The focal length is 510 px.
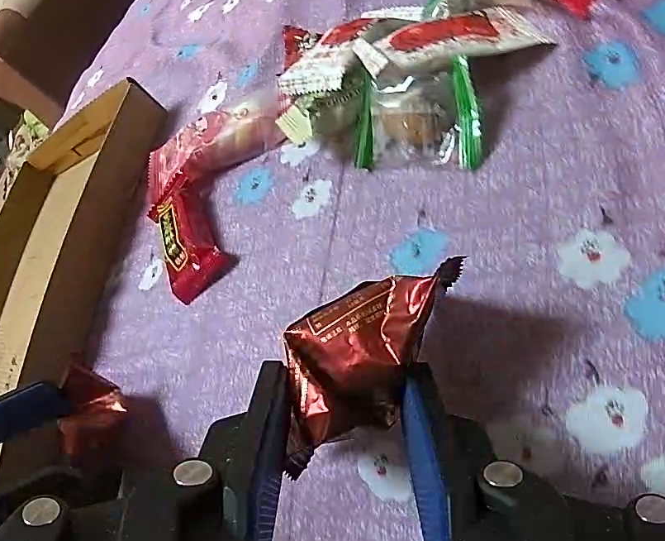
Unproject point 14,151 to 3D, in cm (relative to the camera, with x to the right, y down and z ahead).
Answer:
(-171.9, -61.5, 229.4)

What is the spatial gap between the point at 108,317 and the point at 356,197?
16.4 cm

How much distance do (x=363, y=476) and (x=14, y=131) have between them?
3166mm

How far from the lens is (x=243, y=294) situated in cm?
20.7

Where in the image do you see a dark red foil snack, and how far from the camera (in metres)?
[361, 364], 0.111 metres

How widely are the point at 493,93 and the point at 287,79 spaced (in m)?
0.09

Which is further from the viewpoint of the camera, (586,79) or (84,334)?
(84,334)

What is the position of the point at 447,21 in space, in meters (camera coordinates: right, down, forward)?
(0.044, -0.096, 0.175)

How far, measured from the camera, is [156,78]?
37.8 centimetres

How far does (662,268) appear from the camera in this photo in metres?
0.11

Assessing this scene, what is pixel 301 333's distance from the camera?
0.399ft

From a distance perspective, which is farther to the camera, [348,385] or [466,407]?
[466,407]

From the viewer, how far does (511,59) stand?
172 mm

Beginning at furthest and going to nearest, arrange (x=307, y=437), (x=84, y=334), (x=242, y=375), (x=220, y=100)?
(x=220, y=100)
(x=84, y=334)
(x=242, y=375)
(x=307, y=437)

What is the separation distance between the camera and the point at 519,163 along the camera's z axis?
155 millimetres

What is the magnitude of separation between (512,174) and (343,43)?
93 mm

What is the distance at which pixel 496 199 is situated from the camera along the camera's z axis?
0.507ft

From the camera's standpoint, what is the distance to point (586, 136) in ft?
0.47
